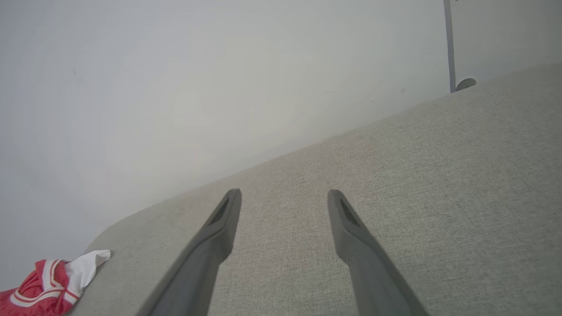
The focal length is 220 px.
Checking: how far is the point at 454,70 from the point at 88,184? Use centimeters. Estimated: 104.9 centimeters.
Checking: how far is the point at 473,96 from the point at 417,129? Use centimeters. Estimated: 9.6 centimeters.
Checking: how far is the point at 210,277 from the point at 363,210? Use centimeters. Estimated: 19.0 centimeters.
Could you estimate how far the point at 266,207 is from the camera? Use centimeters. 30.8 centimeters from the camera.
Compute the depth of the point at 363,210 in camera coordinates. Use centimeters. 23.0 centimeters, roughly.
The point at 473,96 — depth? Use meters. That's 0.297 meters.
